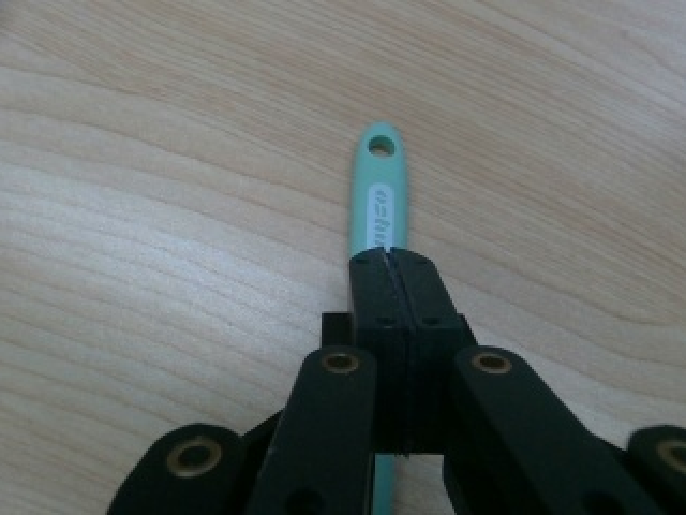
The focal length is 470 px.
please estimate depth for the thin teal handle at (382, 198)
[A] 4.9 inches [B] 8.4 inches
[A] 4.9 inches
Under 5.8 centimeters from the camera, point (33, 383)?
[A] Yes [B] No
[B] No
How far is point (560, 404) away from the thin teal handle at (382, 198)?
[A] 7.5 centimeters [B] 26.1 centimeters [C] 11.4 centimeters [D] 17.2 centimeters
[A] 7.5 centimeters
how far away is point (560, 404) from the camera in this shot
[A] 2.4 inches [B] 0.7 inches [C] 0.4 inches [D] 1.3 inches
[A] 2.4 inches
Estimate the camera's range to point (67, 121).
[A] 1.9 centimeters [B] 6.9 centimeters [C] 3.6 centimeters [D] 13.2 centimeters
[D] 13.2 centimeters
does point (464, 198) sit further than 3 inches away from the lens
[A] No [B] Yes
[B] Yes
